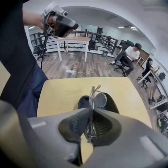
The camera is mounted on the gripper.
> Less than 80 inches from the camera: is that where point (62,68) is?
yes
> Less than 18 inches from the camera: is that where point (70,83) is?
yes
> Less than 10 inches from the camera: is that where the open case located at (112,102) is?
yes
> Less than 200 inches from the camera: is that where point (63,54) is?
yes
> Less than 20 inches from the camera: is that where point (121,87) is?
yes
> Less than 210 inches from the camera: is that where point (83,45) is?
yes
